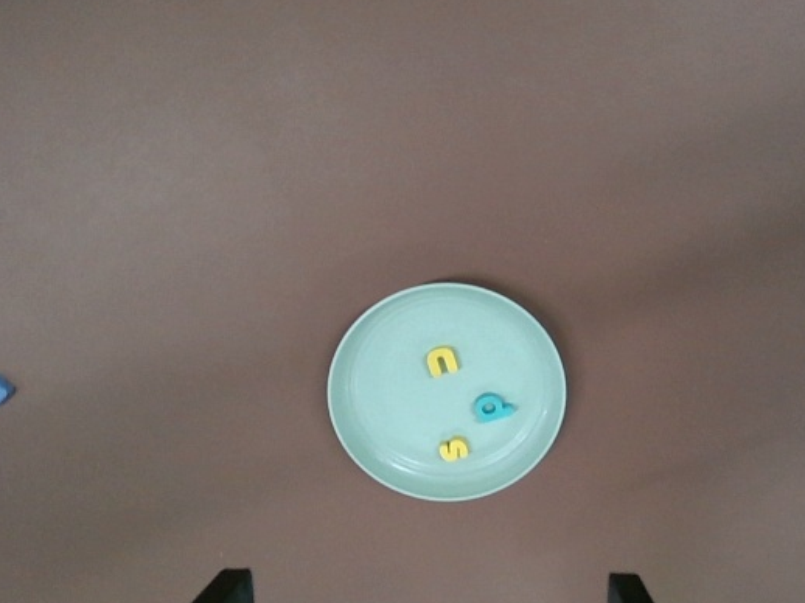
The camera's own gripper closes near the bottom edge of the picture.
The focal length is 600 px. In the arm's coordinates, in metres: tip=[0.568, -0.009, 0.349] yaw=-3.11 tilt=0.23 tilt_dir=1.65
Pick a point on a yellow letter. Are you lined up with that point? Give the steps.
Yellow letter: pixel (443, 358)
Where the gripper would land: (453, 297)
Gap right in the image ≈ -0.010 m
Gap up in the image ≈ -0.054 m
Image right, in the arm's axes = (cos(yaw), sin(yaw)) = (cos(-3.11), sin(-3.11)) = (-1.000, -0.032)
Image up, in the arm's axes = (-sin(yaw), cos(yaw)) = (0.032, -1.000)
Move = gap right * image right + gap up * image up = -0.010 * (-1.000, -0.032) + (-0.054) * (0.032, -1.000) = (0.008, 0.054) m
Goal = tip + move = (0.568, -0.009) + (0.008, 0.054) = (0.576, 0.045) m
Distance to move = sqrt(0.008^2 + 0.054^2) = 0.055 m
Lined up (within 0.02 m)? 0.055 >= 0.02, so no
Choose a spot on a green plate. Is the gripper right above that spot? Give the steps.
Green plate: pixel (407, 397)
Where the gripper would land: (453, 297)
Gap right in the image ≈ -0.042 m
Gap up in the image ≈ -0.090 m
Image right, in the arm's axes = (cos(yaw), sin(yaw)) = (cos(-3.11), sin(-3.11)) = (-1.000, -0.032)
Image up, in the arm's axes = (-sin(yaw), cos(yaw)) = (0.032, -1.000)
Move = gap right * image right + gap up * image up = -0.042 * (-1.000, -0.032) + (-0.090) * (0.032, -1.000) = (0.039, 0.091) m
Goal = tip + move = (0.568, -0.009) + (0.039, 0.091) = (0.607, 0.082) m
Distance to move = sqrt(0.039^2 + 0.091^2) = 0.099 m
Lined up (within 0.02 m)? 0.099 >= 0.02, so no
